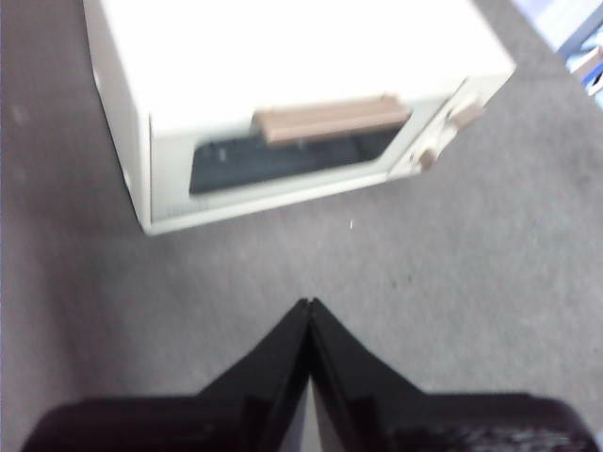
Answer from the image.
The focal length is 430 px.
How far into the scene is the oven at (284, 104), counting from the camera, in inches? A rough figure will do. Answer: Estimated at 13 in.
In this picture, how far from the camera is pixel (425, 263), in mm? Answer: 541 mm from the camera.
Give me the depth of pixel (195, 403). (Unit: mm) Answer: It's 57 mm away.
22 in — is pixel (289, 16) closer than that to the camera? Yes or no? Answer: Yes
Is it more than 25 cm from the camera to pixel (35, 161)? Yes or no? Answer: Yes
